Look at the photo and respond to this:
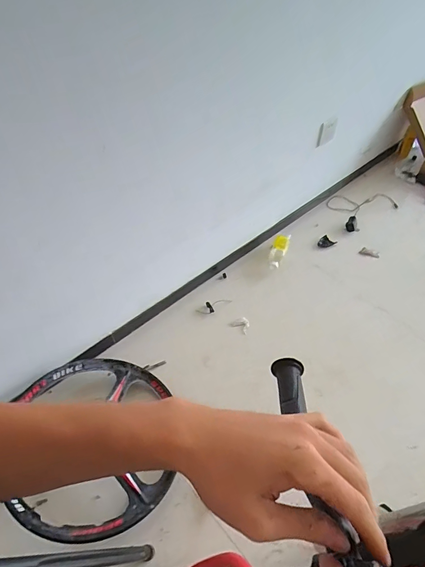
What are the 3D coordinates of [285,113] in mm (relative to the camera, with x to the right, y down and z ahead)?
(214, -501, 1065)

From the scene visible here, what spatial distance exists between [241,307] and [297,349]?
217mm

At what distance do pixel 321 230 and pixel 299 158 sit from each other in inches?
12.05

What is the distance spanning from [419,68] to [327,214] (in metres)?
0.66

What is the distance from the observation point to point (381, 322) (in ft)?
3.58

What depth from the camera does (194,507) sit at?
805mm

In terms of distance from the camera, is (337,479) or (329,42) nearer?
(337,479)

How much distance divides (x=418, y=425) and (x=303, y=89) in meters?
0.99

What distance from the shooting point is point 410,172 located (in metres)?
1.64

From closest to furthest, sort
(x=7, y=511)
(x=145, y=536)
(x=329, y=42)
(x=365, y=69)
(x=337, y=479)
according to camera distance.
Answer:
(x=337, y=479)
(x=7, y=511)
(x=145, y=536)
(x=329, y=42)
(x=365, y=69)

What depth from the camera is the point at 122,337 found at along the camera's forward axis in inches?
43.06

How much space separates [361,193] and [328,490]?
5.059 feet

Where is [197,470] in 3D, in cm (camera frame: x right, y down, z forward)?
(-1.0, 12.4, 24.1)

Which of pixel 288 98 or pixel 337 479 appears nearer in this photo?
pixel 337 479

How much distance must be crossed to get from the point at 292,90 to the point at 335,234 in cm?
56.8

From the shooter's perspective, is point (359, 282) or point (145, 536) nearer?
point (145, 536)

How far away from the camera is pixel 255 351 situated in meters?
1.09

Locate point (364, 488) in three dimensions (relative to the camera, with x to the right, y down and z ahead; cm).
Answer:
(10.1, 13.5, 23.9)

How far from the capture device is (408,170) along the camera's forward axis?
5.386 ft

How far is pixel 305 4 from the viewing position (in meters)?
0.83

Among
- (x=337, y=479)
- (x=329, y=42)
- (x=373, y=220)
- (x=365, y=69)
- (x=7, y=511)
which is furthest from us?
(x=373, y=220)

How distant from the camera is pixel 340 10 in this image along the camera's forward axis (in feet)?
3.10

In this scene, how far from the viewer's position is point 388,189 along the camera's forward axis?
5.245 feet
